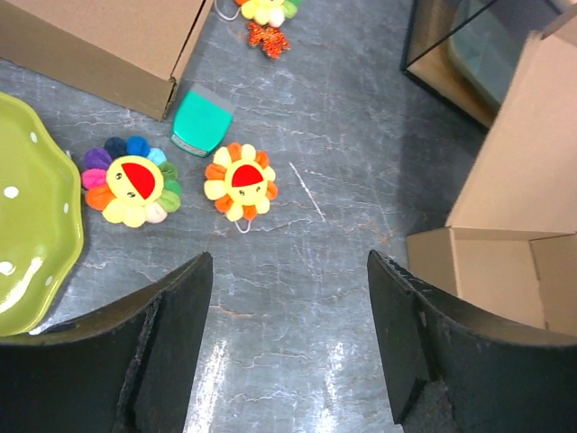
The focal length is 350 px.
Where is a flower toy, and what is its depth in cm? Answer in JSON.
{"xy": [129, 178], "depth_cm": 25.6}
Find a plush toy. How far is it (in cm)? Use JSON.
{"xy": [271, 13], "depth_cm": 35.0}
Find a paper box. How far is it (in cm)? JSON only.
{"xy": [123, 50], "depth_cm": 22.9}
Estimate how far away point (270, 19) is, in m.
0.351
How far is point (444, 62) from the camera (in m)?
0.473
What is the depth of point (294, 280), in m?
0.325
